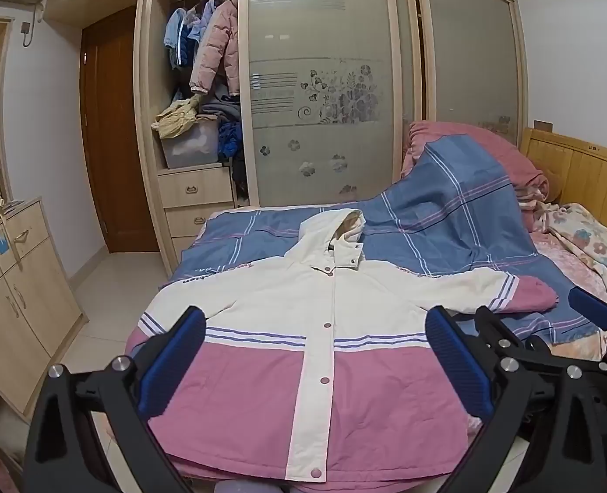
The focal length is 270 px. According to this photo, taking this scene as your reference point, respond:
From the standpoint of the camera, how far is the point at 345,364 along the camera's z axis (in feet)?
1.495

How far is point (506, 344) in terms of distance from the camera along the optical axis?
95mm

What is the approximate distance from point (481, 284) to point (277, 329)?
54.8 centimetres

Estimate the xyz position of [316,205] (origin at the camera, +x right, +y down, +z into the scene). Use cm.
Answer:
(7.0, -22.5, 145.3)

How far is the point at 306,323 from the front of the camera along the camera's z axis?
574 millimetres

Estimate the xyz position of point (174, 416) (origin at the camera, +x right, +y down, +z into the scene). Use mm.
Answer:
(-220, 288, 351)

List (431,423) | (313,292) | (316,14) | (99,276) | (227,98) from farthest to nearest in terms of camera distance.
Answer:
(99,276), (227,98), (316,14), (313,292), (431,423)

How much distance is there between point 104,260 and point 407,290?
242.8 centimetres

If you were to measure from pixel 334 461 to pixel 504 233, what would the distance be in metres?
0.975

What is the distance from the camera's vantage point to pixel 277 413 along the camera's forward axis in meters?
0.367

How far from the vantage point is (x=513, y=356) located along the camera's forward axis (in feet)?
0.278

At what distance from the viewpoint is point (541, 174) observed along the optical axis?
2.762 feet

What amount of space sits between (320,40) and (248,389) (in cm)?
144.1

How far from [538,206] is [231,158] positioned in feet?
5.376

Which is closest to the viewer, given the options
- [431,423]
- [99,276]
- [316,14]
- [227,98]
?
[431,423]

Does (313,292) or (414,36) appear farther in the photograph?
(414,36)

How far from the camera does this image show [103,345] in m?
1.135

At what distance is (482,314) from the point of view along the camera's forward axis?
14.3cm

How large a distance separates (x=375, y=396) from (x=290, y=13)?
1545 millimetres

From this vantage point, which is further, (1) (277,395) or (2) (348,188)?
(2) (348,188)

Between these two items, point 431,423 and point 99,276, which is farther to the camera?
point 99,276

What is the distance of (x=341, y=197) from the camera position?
1458 millimetres

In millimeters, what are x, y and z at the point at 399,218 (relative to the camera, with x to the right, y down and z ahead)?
(399, -115, 1067)
